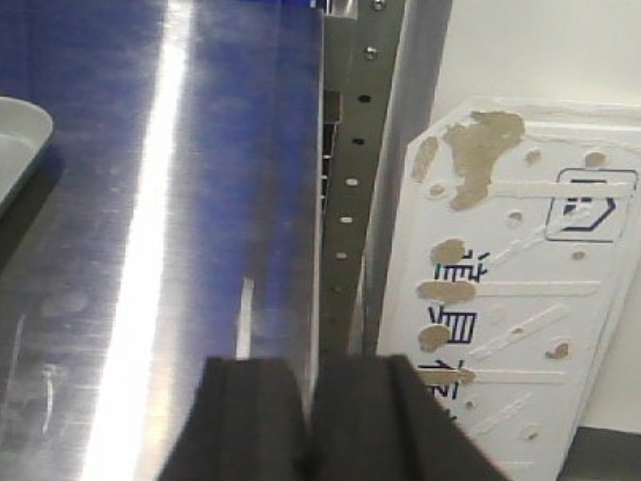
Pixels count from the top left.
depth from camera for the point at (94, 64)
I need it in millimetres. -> 469 mm.
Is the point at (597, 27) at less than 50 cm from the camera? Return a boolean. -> False
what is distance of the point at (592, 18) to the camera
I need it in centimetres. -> 81 cm.
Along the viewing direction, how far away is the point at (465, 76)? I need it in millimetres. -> 844 mm.
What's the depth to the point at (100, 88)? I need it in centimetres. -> 44 cm.
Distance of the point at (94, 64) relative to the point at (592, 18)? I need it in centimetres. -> 55 cm.
